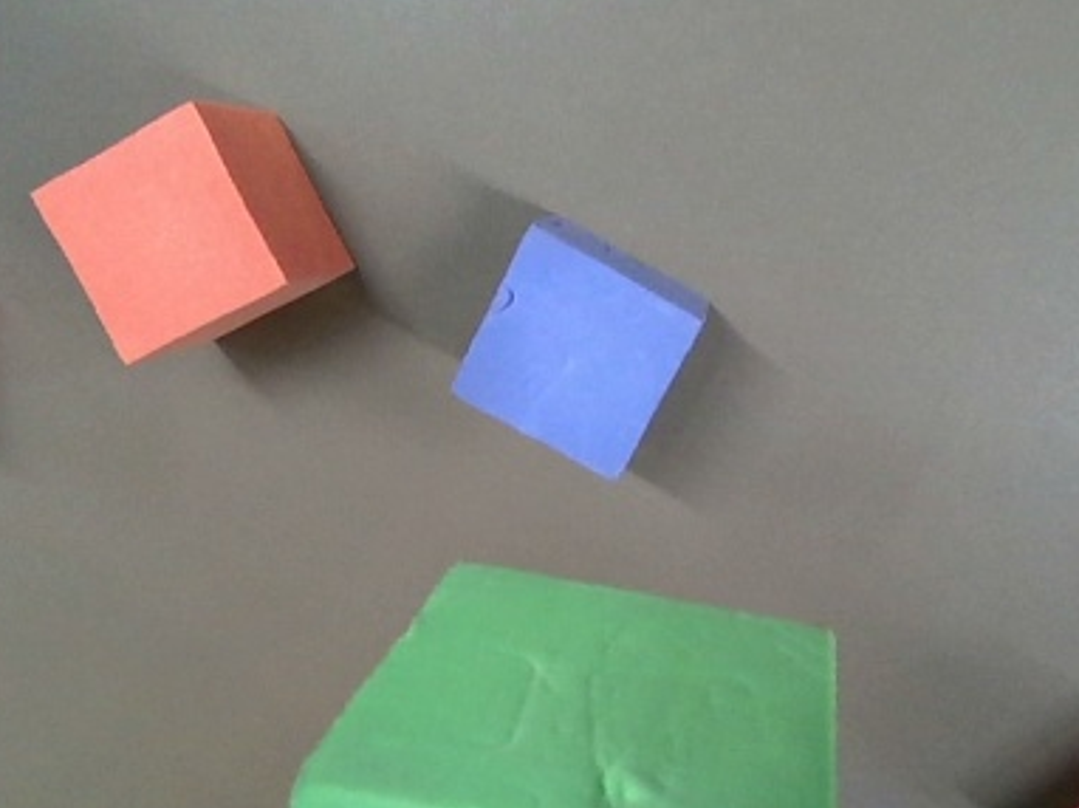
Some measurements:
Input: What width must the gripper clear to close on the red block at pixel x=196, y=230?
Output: 8.2 cm.
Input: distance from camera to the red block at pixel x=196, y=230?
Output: 33.2 cm.
